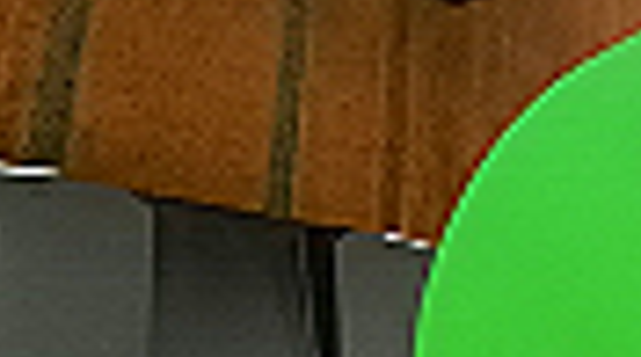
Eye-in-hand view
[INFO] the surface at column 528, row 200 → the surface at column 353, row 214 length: 921 mm
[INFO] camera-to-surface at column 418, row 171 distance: 1140 mm
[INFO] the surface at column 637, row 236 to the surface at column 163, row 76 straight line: 852 mm
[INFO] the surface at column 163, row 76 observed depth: 897 mm
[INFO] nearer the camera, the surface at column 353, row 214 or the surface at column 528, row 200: The surface at column 528, row 200
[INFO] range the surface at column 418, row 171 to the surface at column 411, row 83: 157 mm
